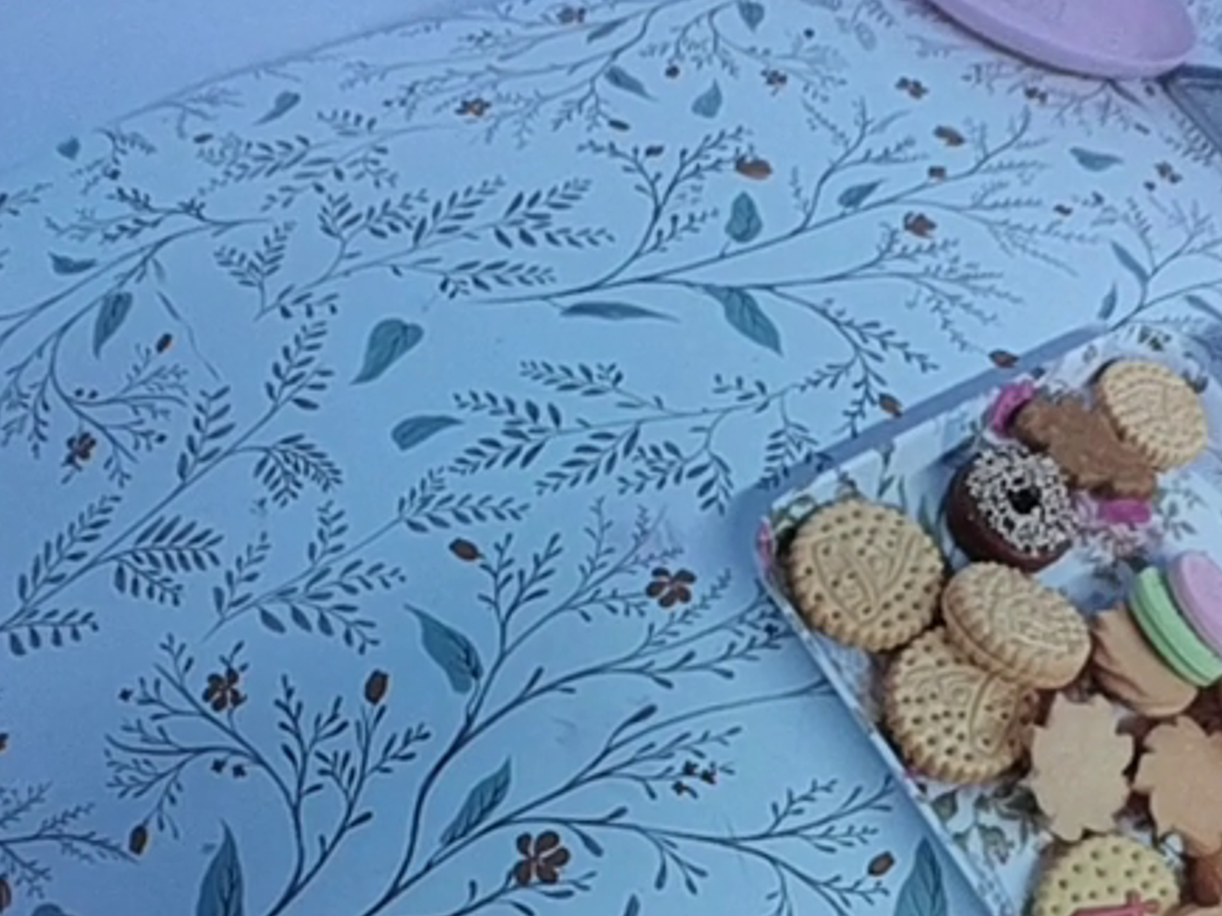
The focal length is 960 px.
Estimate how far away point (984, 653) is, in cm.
26.3
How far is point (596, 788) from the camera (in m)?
0.259
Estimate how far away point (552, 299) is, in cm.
33.2
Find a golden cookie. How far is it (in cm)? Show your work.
Location: (1021, 630)
Endpoints: (945, 587), (1082, 665)
Apparent size = √((1082 - 945)² + (665 - 587)²) = 158 px
Physical size ≈ 4.7 cm
Depth = focal length · physical size / apparent size = 960 · 4.7 / 158 = 28.6 cm
